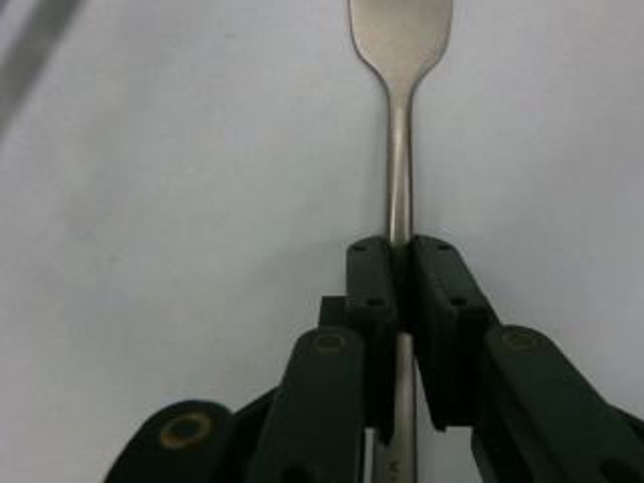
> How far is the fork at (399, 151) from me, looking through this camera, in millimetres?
I'd say 103 mm.
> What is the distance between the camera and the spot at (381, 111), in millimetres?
It's 102 mm away.
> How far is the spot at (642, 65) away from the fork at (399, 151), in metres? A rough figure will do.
I get 0.06 m.
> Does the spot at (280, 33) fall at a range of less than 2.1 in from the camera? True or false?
false
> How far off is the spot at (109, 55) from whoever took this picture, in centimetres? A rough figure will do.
Around 10 cm.
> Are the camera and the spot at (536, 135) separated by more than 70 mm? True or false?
true
